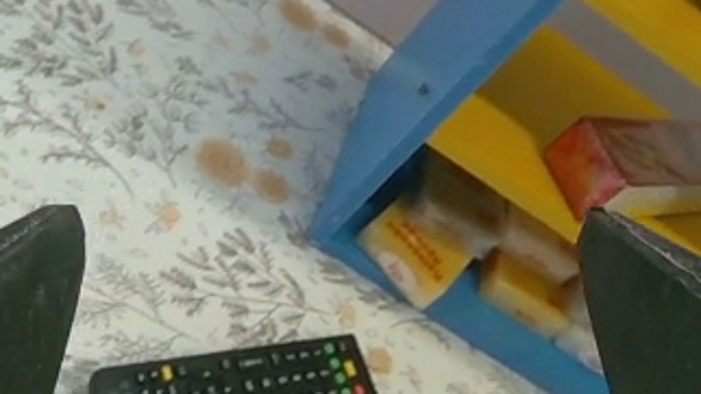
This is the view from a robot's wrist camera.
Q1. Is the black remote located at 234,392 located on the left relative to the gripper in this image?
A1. yes

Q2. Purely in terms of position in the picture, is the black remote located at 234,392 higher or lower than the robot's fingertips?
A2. lower

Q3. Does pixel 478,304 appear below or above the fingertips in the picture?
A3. below

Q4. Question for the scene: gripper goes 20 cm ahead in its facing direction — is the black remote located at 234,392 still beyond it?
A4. no

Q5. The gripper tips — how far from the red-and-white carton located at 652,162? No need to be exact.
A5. 45 cm

